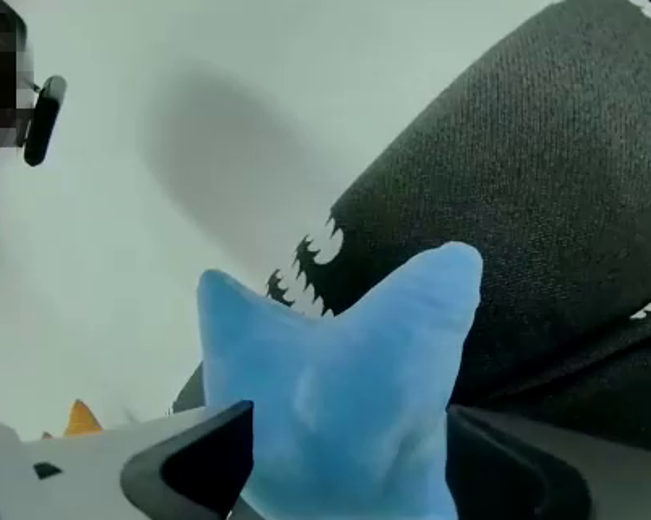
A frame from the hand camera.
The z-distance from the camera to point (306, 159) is 30.8cm.
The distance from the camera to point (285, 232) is 34.8cm.
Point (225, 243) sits 38.3cm from the camera.
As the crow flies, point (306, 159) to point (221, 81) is 17.3cm.
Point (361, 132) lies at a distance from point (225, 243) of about 25.8cm.
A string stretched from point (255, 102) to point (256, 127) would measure 3.3cm.
